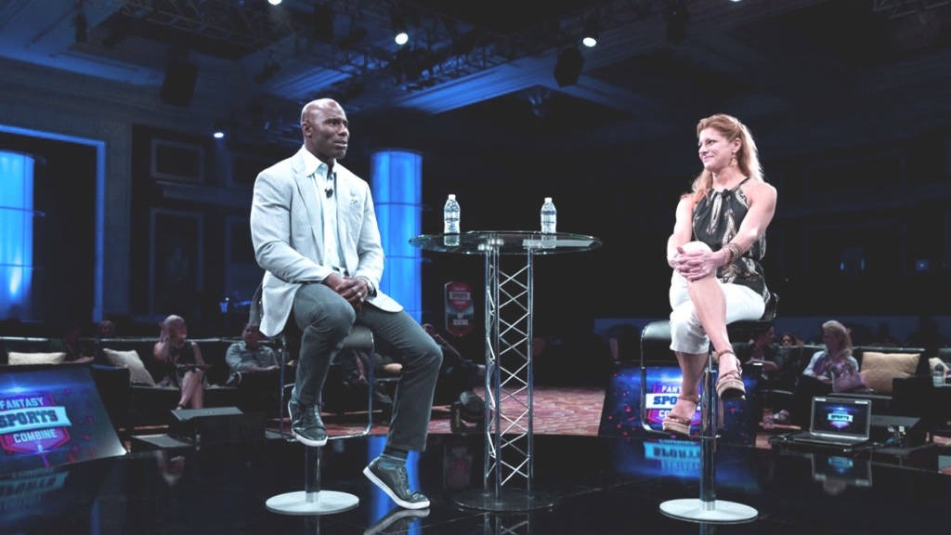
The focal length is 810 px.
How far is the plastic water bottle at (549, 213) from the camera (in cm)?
326.4
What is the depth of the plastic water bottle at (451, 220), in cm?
323.8
